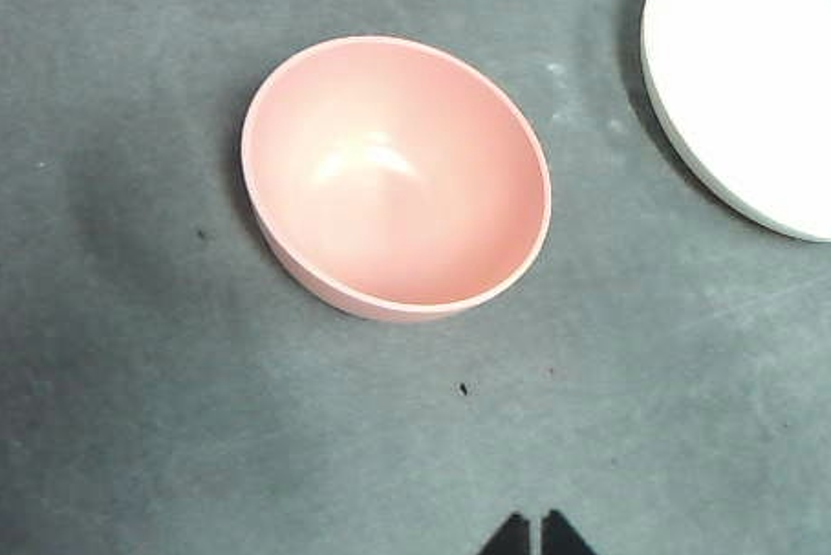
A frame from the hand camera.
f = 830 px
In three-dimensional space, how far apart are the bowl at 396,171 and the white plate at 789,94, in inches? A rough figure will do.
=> Approx. 10 in.
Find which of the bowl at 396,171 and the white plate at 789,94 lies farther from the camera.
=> The white plate.
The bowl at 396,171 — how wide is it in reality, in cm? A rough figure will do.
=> Approx. 12 cm.
